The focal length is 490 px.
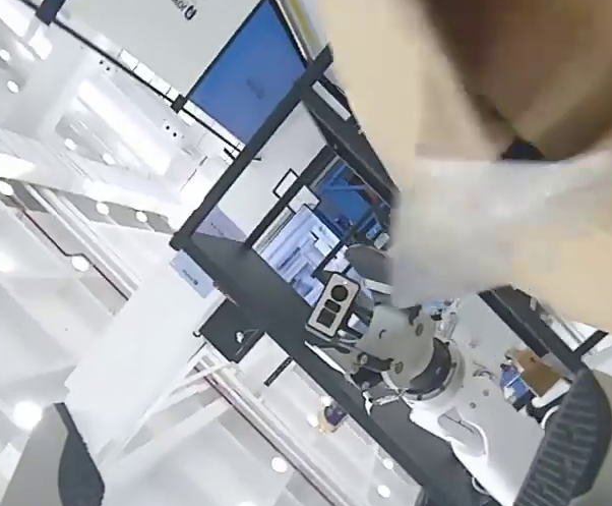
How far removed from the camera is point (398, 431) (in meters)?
0.816

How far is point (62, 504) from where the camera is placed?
0.268 feet

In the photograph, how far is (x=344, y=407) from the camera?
0.824 metres

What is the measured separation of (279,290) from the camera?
1.016m

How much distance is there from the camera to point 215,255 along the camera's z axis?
3.027 ft

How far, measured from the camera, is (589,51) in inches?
4.02

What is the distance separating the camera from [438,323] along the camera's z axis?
0.453 meters
